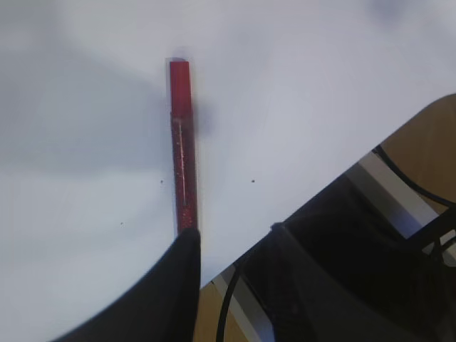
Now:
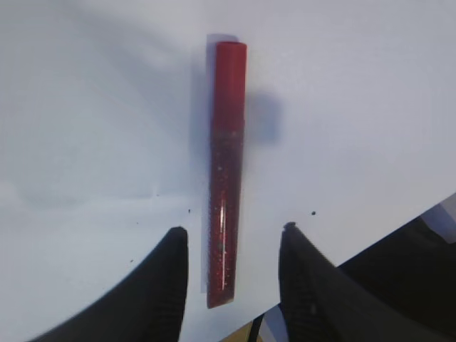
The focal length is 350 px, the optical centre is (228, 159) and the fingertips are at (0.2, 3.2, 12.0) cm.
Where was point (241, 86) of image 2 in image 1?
[187, 88]
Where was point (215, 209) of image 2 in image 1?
[178, 174]
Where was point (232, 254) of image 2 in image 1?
[193, 208]
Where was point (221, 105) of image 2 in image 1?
[175, 101]
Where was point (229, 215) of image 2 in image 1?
[188, 176]
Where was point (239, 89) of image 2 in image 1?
[185, 90]
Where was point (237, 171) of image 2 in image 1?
[191, 145]
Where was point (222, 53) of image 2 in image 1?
[173, 67]
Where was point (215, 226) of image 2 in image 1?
[179, 187]
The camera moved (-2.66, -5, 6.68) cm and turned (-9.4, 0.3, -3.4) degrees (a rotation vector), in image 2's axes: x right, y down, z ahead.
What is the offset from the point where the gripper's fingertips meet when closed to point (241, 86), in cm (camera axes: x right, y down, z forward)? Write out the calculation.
Match in image 1: (187, 88)
Lens distortion: small
With the camera's turn undone = (187, 88) rotated by (9.4, -0.3, 3.4) degrees = (189, 23)
Parallax in y = 23 − 86 = -63 px
Pixels from centre = 23 − 159 = -136 px
Depth = (focal length × move down − pixels from centre × move ahead) ÷ parallax = (350 × (-5) − (-136) × 6.68) ÷ (-63) = (-1750 − (-908.48)) ÷ (-63) = -841.52 ÷ (-63) = 13.4 cm
Right of the camera = (x − centre x) × depth ÷ focal length = (241 − 228) × 13.4 ÷ 350 = 0.5 cm
Down from the camera = (y − centre y) × depth ÷ focal length = (86 − 159) × 13.4 ÷ 350 = -2.8 cm
Offset = (right, down, depth) − fingertips = (0.5, -2.8, 13.4) − (0.2, 3.2, 12.0) = (0.3, -6.0, 1.4) cm
Is that point where the fingertips would close? no
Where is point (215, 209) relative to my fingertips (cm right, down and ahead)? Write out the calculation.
Match in image 1: (178, 174)
Lens distortion: small
With the camera's turn undone = (178, 174) rotated by (9.4, -0.3, 3.4) degrees = (177, 113)
Parallax in y = 113 − 209 = -96 px
Pixels from centre = 113 − 159 = -46 px
Depth = (focal length × move down − pixels from centre × move ahead) ÷ parallax = (350 × (-5) − (-46) × 6.68) ÷ (-96) = (-1750 − (-307.28)) ÷ (-96) = -1442.72 ÷ (-96) = 15.0 cm
Right of the camera = (x − centre x) × depth ÷ focal length = (215 − 228) × 15.0 ÷ 350 = -0.6 cm
Down from the camera = (y − centre y) × depth ÷ focal length = (209 − 159) × 15.0 ÷ 350 = 2.1 cm
Offset = (right, down, depth) − fingertips = (-0.6, 2.1, 15.0) − (0.2, 3.2, 12.0) = (-0.8, -1.1, 3.0) cm
Is that point where the fingertips would close? no
